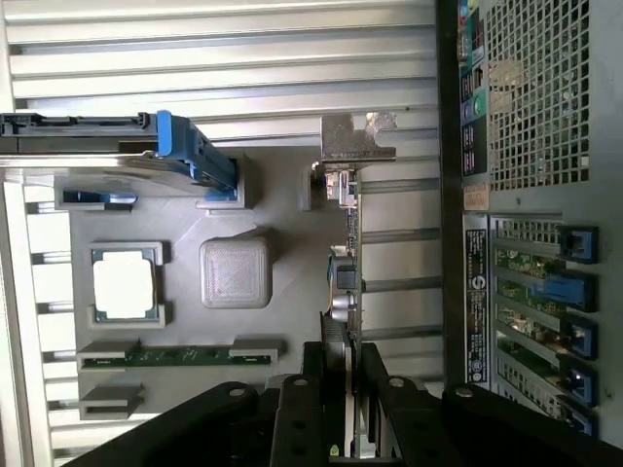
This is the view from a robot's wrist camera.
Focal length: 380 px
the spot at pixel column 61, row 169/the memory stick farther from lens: The memory stick.
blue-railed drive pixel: column 147, row 157
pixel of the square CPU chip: column 125, row 282
